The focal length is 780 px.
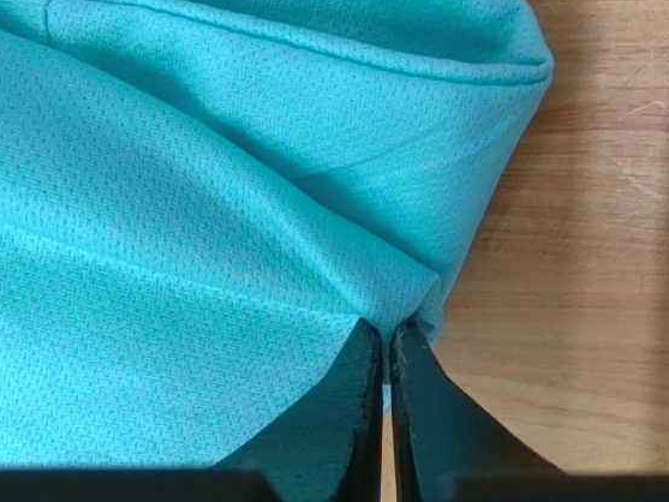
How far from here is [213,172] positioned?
0.14 metres

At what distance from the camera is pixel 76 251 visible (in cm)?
14.7

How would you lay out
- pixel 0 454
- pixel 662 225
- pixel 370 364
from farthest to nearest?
pixel 0 454 → pixel 662 225 → pixel 370 364

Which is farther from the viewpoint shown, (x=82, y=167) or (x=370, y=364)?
(x=82, y=167)

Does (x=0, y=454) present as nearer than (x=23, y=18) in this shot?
No

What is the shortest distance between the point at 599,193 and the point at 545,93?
21 mm

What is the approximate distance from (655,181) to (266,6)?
7.5 cm

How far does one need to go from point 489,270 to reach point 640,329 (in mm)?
31

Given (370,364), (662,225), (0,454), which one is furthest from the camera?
(0,454)

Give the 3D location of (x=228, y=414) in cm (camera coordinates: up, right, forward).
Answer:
(-3.2, -2.0, 15.3)

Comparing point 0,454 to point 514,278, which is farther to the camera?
point 0,454

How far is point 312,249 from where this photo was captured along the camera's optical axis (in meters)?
0.14

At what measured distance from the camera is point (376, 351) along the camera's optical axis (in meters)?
0.12

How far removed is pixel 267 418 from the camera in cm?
15.1

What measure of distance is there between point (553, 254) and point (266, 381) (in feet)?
0.20

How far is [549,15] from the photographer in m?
0.13

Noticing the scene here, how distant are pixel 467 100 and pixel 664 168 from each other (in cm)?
3.8

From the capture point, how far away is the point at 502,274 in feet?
0.48

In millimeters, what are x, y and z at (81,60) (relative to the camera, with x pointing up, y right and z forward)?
(35, -45, 143)

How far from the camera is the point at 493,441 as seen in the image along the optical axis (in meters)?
0.09

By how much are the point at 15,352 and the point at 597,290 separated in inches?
4.51

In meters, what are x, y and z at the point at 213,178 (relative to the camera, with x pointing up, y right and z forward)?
(0.013, -0.021, 0.138)

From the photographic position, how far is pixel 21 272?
15.2 centimetres
